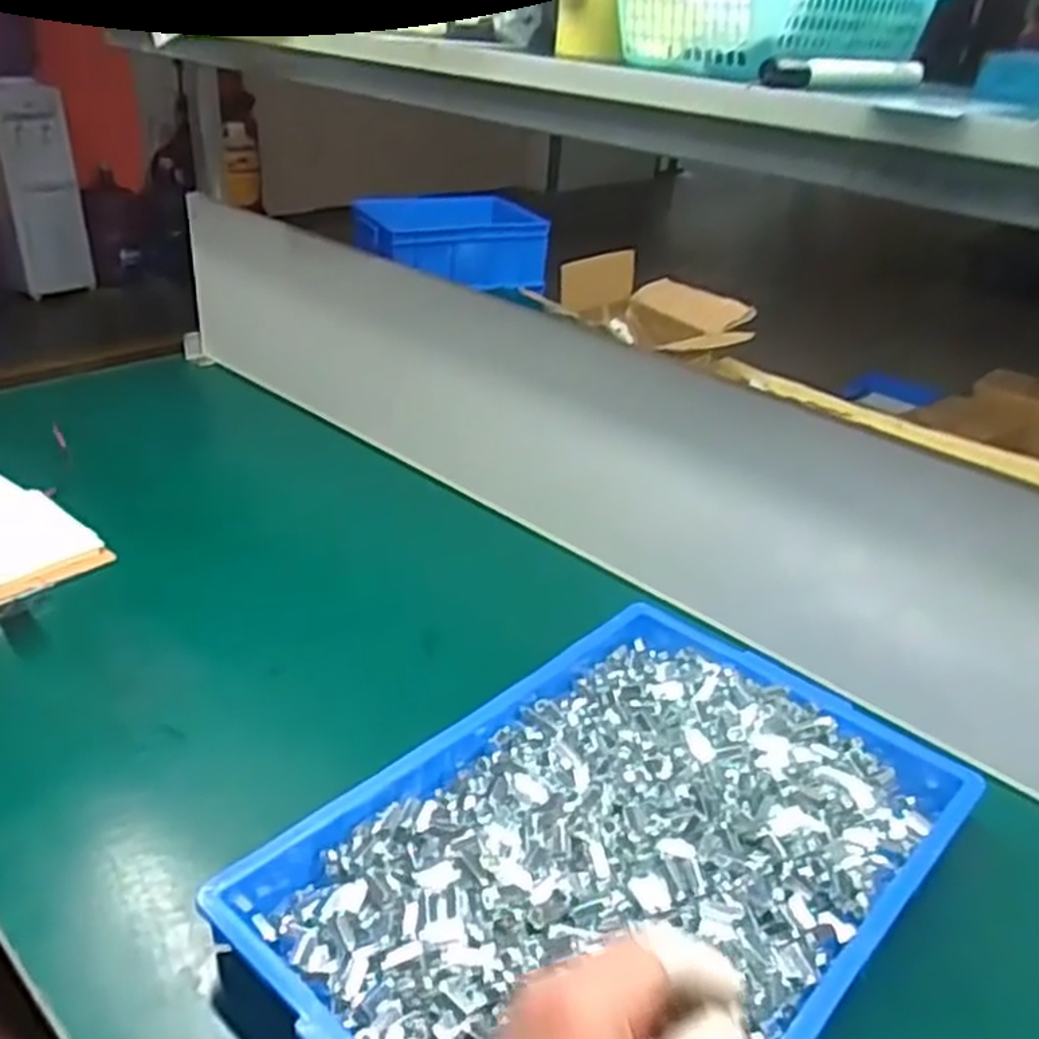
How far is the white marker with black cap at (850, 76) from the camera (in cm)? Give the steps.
Opposite edges: (758, 74), (923, 74)
Real size ≈ 10.2 cm
Apparent size = 923 − 758 = 165 px
Focal length ≈ 940 px
Depth = focal length × real size ÷ apparent size = 940 × 10.2 ÷ 165 = 58.1 cm
